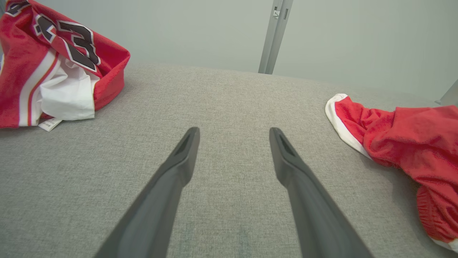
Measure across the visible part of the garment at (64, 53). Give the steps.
Physical size ≈ 12.6 cm
Edges: (64, 16), (64, 119)
Size in pixels = 119 - 16 = 103 px
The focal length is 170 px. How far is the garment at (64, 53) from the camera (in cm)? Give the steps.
Distance = focal length · physical size / size in pixels = 170 · 12.6 / 103 = 20.8 cm
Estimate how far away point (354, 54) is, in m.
0.686
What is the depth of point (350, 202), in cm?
17.6
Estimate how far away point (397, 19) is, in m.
0.604
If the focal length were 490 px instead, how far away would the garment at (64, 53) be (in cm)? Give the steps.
Distance = focal length · physical size / size in pixels = 490 · 12.6 / 103 = 59.9 cm
